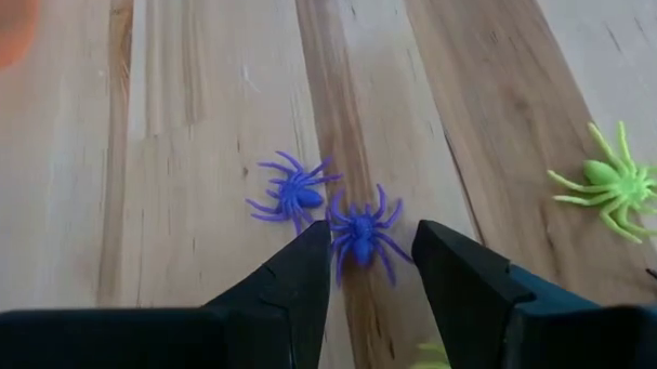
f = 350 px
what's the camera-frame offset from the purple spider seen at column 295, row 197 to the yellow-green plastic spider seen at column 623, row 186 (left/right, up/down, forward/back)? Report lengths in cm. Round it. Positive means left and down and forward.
(-10, 0, -2)
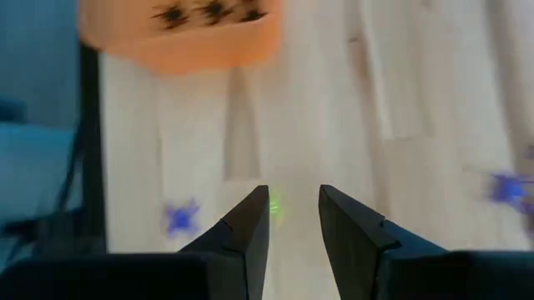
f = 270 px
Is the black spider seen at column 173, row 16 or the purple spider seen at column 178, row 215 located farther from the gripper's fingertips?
black spider
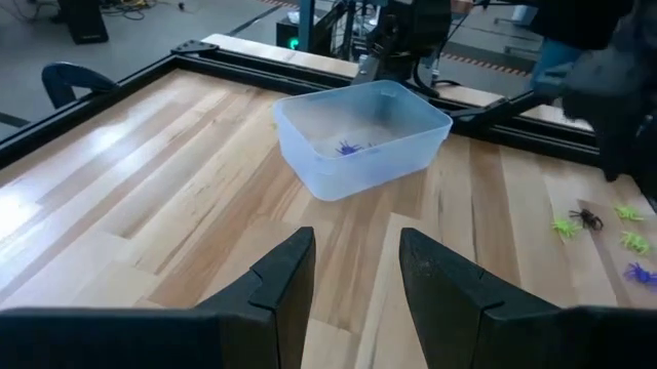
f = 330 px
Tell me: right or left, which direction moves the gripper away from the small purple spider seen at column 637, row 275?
left
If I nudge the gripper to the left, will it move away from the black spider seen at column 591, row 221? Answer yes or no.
Yes.
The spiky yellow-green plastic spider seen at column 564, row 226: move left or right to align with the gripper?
left
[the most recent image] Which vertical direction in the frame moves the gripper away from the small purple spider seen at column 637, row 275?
up
